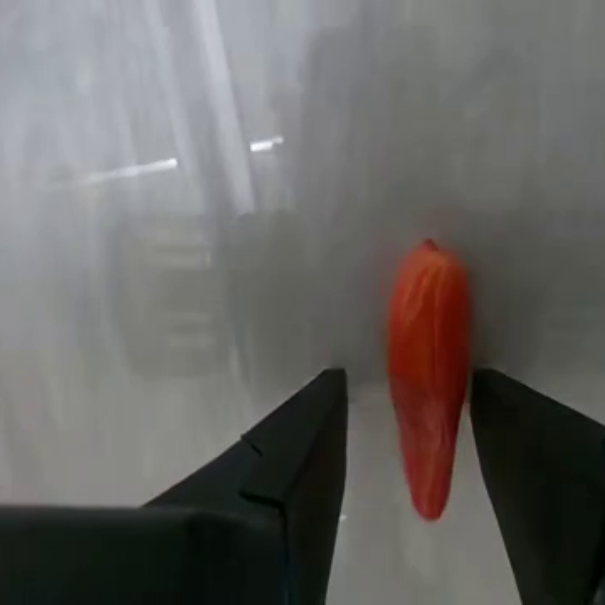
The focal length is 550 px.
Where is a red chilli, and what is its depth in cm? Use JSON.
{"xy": [429, 343], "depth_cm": 9.6}
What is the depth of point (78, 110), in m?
0.09
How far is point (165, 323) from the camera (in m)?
0.10
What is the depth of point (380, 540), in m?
0.12
